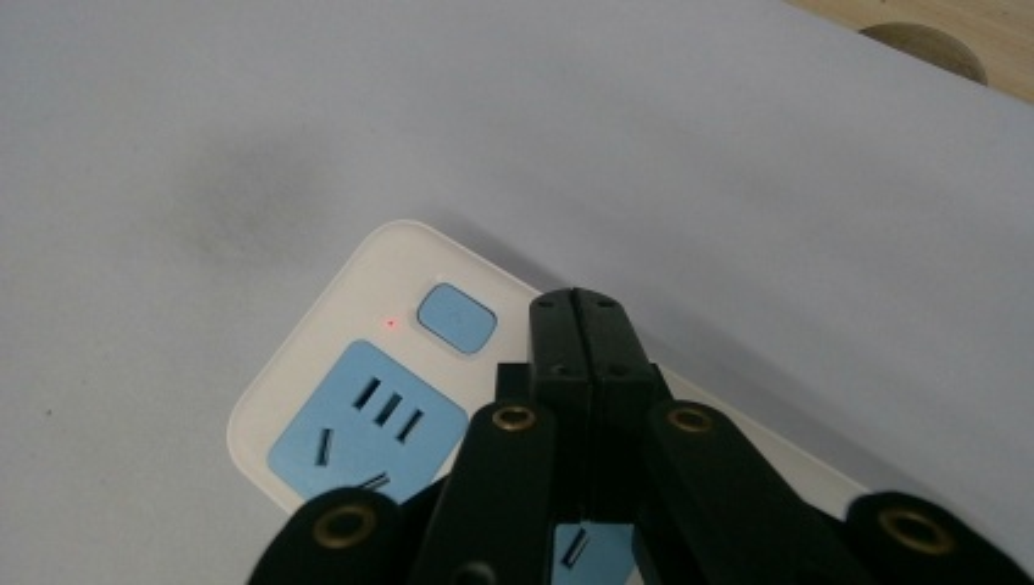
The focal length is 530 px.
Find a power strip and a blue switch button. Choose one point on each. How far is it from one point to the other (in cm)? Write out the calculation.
Power strip: pixel (371, 386), depth ~ 11.7 cm
Blue switch button: pixel (454, 315), depth ~ 12.0 cm
Offset in the image plane ~ 2.4 cm
Depth offset = 12.0 - 11.7 = 0.3 cm
Total distance = sqrt(offset in the image plane**2 + depth offset**2) = sqrt(2.4**2 + 0.3**2) = 2.4 cm
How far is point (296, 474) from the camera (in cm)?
11.3
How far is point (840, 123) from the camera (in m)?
0.155
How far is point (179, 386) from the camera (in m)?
0.154
